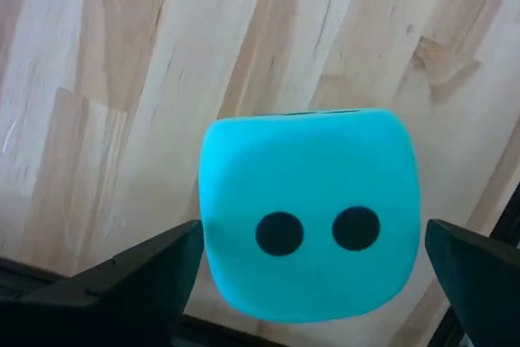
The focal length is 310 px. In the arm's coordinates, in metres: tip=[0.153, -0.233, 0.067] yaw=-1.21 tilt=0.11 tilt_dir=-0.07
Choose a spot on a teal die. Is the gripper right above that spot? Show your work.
Teal die: at (308, 183)
Where the gripper would land: (317, 230)
Gap right in the image ≈ -0.004 m
Gap up in the image ≈ 0.019 m
Image right, in the arm's axes = (cos(yaw), sin(yaw)) = (cos(-1.21), sin(-1.21)) = (0.353, -0.936)
Image up, in the arm's axes = (-sin(yaw), cos(yaw)) = (0.936, 0.353)
Move = gap right * image right + gap up * image up = -0.004 * (0.353, -0.936) + 0.019 * (0.936, 0.353) = (0.016, 0.010) m
New position = tip + move = (0.153, -0.233) + (0.016, 0.010) = (0.169, -0.223) m
Distance to move = sqrt(0.016^2 + 0.010^2) = 0.019 m
Lined up (within 0.02 m)? 0.019 < 0.02, so yes
